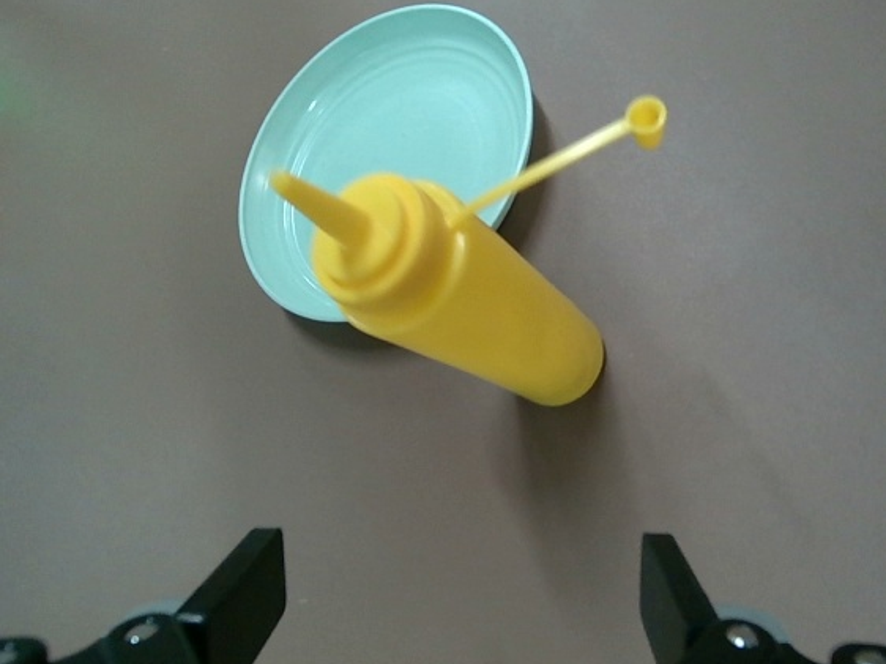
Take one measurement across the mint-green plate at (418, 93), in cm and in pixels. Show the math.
Physical size ≈ 19.9 cm
Edges: (246, 258), (507, 37)
Size in pixels = √((507 - 246)² + (258 - 37)²) = 342 px
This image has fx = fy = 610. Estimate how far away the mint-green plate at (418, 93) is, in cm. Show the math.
Depth = focal length · physical size / size in pixels = 610 · 19.9 / 342 = 35.5 cm
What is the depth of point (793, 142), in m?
0.28
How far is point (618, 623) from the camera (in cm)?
24.7
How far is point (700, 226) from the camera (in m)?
0.28
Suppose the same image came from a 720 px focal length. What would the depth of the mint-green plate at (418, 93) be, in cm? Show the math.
Depth = focal length · physical size / size in pixels = 720 · 19.9 / 342 = 41.9 cm
